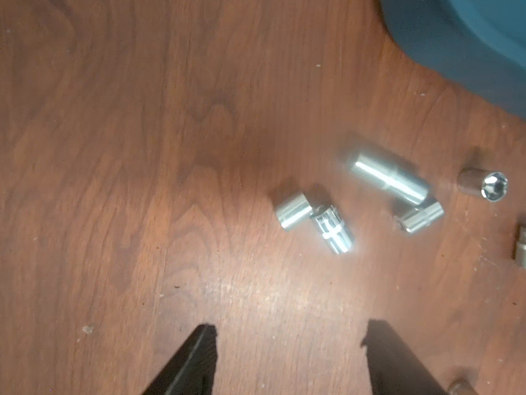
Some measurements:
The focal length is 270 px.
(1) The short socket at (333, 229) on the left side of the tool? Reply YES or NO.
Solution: NO
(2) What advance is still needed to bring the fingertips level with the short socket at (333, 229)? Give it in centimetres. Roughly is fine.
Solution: Approximately 6 centimetres.
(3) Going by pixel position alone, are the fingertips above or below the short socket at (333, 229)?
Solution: Below.
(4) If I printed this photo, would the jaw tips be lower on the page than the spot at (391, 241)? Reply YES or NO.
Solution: YES.
